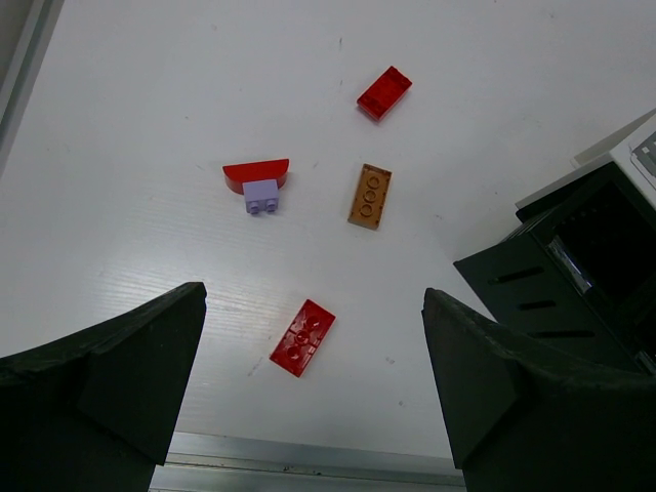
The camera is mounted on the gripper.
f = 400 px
In the camera's view, shifting the gripper which way, left or right, would narrow the sideways gap to the orange-brown lego located at (374, 178)?
Options: left | right
right

In which direction, rightward or leftward from the camera, would a sideways sweep of the purple brick located at (260, 194) bring it into contact with the orange-brown lego located at (374, 178)?
Options: rightward | leftward
rightward

Were the photo printed and hung upside down on a wall, which of the red lego located at (305, 332) or the purple brick located at (260, 194) would be seen nearer the floor?
Options: the purple brick | the red lego
the purple brick

